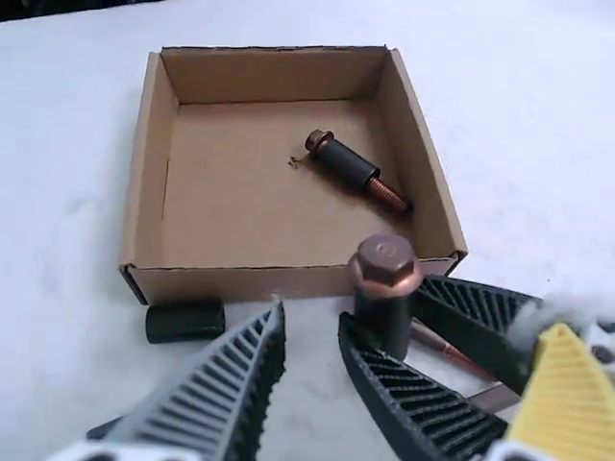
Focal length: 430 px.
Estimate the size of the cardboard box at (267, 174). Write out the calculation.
True size ~ 15.2 cm
Opposite edges: (132, 175), (442, 173)
Size in pixels = sqrt((442 - 132)**2 + (175 - 173)**2) = 310 px
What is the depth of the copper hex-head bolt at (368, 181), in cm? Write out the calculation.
True size ~ 7.5 cm
Opposite edges: (308, 135), (407, 212)
Size in pixels = sqrt((407 - 308)**2 + (212 - 135)**2) = 125 px
Distance = focal length * true size / size in pixels = 430 * 7.5 / 125 = 25.8 cm
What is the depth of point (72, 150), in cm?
27.2
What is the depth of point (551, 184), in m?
0.264
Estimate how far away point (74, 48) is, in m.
0.324
